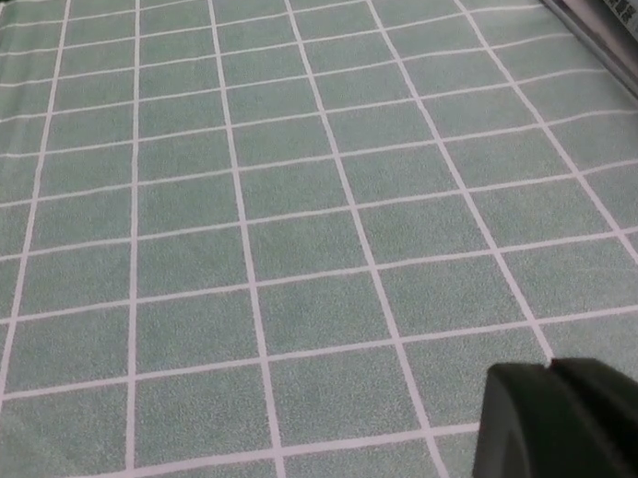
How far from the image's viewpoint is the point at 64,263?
351mm

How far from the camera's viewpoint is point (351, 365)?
0.984 ft

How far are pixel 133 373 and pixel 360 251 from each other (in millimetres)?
105

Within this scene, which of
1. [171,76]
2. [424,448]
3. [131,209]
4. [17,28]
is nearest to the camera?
[424,448]

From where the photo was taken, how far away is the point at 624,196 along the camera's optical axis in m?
0.36

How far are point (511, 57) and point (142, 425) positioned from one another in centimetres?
28.2

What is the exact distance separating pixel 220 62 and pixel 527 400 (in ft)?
1.31

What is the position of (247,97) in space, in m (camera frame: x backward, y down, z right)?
(-0.444, -0.076, -0.038)

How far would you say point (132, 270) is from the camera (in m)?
0.34

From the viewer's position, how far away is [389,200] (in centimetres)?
36.9

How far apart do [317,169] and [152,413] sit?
14.9cm

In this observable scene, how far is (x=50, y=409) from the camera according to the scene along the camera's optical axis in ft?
0.96

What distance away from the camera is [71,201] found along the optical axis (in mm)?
385

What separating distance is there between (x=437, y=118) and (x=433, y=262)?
0.10 m

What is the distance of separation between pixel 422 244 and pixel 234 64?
18.7cm

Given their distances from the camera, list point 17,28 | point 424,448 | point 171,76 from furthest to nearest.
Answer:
point 17,28, point 171,76, point 424,448

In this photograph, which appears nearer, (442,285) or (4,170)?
(442,285)

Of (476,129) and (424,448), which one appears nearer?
(424,448)

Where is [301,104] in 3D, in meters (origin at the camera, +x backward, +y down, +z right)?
(-0.434, -0.070, -0.009)

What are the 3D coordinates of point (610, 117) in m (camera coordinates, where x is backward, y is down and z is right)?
(-0.403, -0.057, 0.134)

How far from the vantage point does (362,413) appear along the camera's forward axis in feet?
0.93

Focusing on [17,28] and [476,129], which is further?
[17,28]

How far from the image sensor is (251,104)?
1.435 ft
